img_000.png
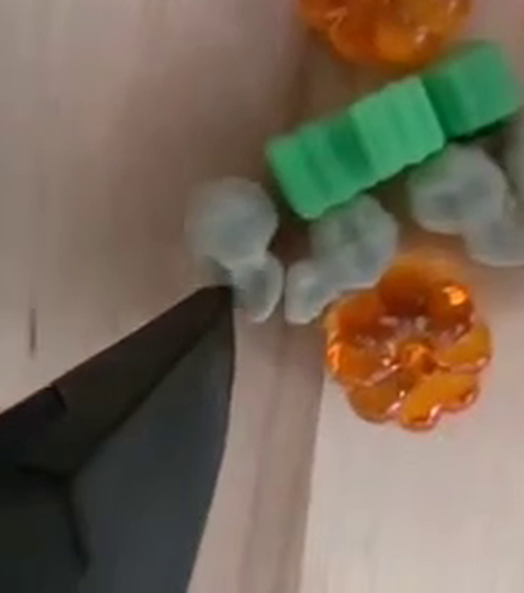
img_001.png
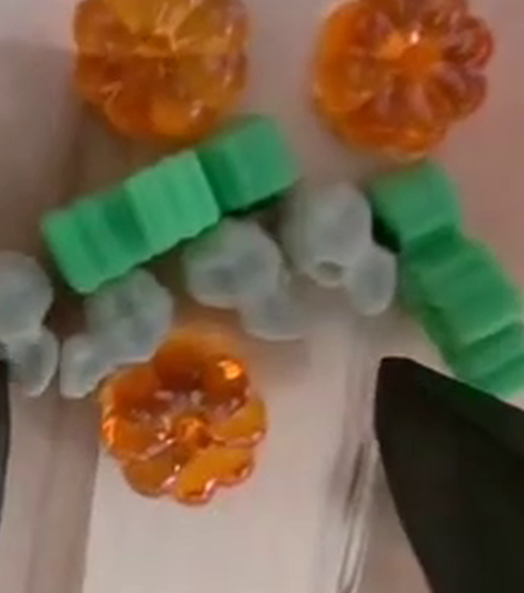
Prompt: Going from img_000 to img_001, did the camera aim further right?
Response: yes

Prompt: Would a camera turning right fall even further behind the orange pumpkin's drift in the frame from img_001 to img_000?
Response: no

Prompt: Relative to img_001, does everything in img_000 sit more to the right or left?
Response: right

